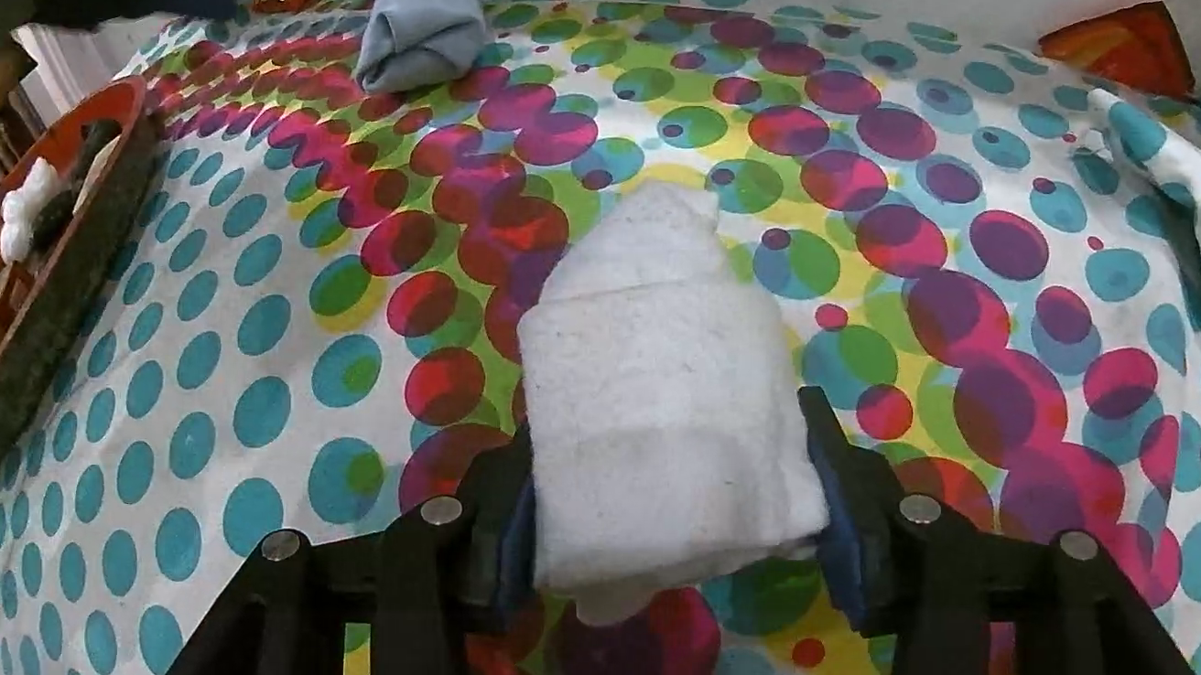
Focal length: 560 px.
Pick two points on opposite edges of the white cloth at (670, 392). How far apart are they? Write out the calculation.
Actual size ≈ 4.8 cm
Edge pixels: (530, 425), (792, 365)
Apparent size = √((792 − 530)² + (425 − 365)²) = 269 px
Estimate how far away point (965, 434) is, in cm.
12.0
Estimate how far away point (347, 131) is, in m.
0.215
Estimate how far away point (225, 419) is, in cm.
13.0
